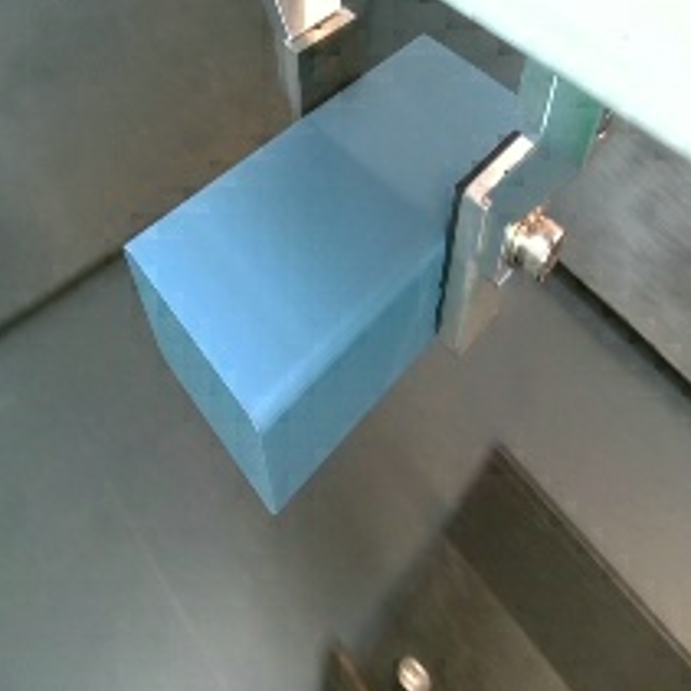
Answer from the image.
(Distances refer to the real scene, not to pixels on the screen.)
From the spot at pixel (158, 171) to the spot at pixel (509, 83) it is 0.22 metres.
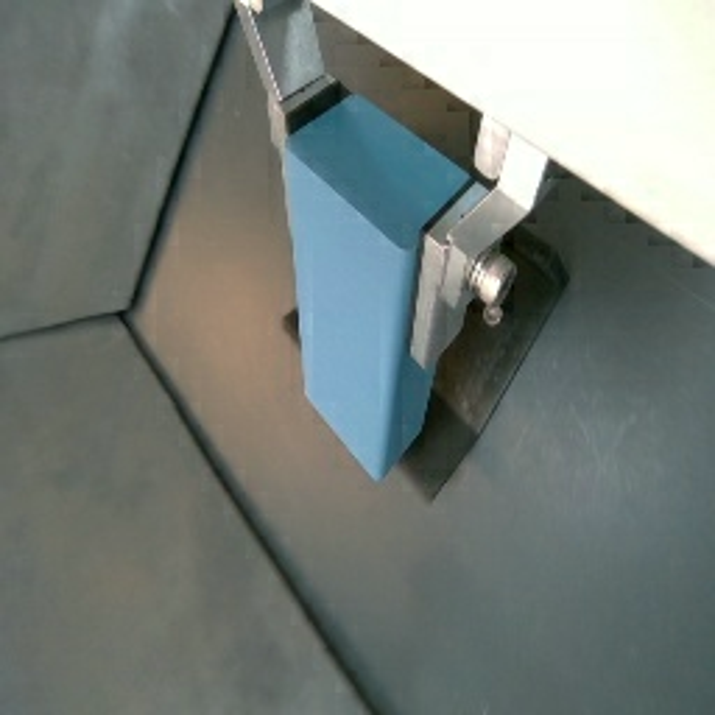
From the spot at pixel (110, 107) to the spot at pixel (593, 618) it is 0.42 metres.
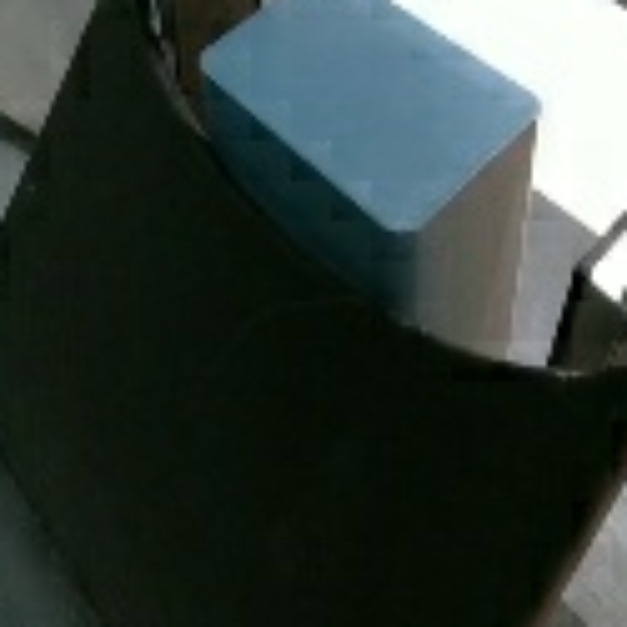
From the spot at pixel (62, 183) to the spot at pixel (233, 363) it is 0.05 metres.
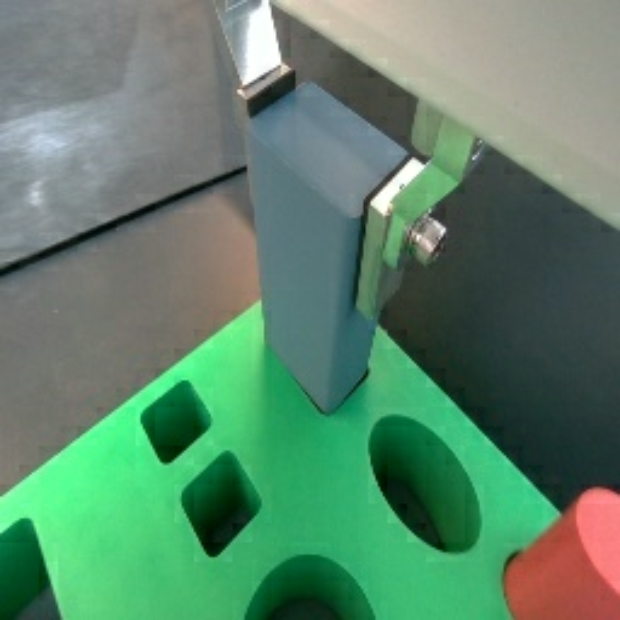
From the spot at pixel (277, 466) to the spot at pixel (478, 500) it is 0.09 metres.
